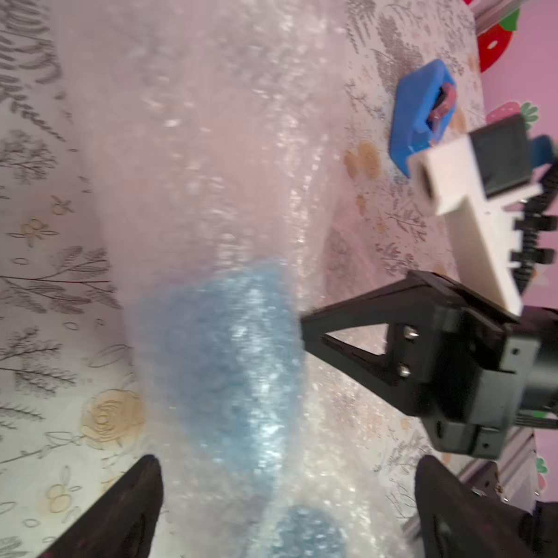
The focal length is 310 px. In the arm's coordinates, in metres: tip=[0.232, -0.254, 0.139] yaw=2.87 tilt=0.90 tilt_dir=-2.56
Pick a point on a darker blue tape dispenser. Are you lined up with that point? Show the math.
Darker blue tape dispenser: at (425, 94)
Spot straight below the gripper: (162, 402)
Error right in the image ~ 0.253 m
Error up in the image ~ 0.295 m
Image right, in the arm's axes = (cos(yaw), sin(yaw)) = (cos(2.87), sin(2.87)) = (-0.963, 0.268)
Image up, in the arm's axes = (-sin(yaw), cos(yaw)) = (-0.268, -0.963)
Move = error right * image right + error up * image up = 0.253 * (-0.963, 0.268) + 0.295 * (-0.268, -0.963) = (-0.323, -0.216) m
Goal = tip + move = (0.232, -0.254) + (-0.323, -0.216) = (-0.091, -0.470) m
Length of the move = sqrt((-0.323)**2 + (-0.216)**2) = 0.389 m
Lined up (within 0.02 m)? 0.389 >= 0.02, so no
